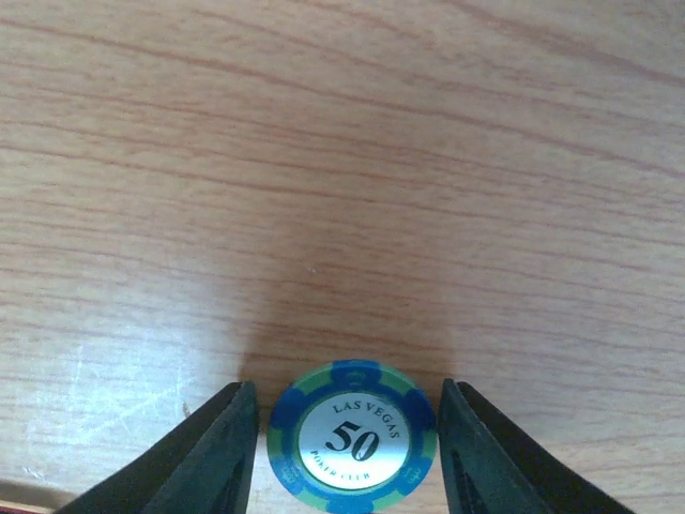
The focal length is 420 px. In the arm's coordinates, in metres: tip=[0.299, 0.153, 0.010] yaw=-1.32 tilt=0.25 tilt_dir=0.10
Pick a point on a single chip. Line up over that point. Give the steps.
Single chip: at (352, 439)
Going straight down, the gripper lands at: (347, 405)
Error right in the image: about 0.000 m
Error up in the image: about -0.006 m
Image right, in the arm's axes = (cos(yaw), sin(yaw)) = (cos(-1.32), sin(-1.32)) = (0.248, -0.969)
Image up, in the arm's axes = (-sin(yaw), cos(yaw)) = (0.969, 0.248)
Move = error right * image right + error up * image up = 0.000 * (0.248, -0.969) + (-0.006) * (0.969, 0.248) = (-0.006, -0.001) m
Target = tip + move = (0.299, 0.153) + (-0.006, -0.001) = (0.293, 0.152) m
Length of the move = sqrt((-0.006)^2 + (-0.001)^2) = 0.006 m
Lined up to begin with (within 0.02 m)? 0.006 < 0.02, so yes
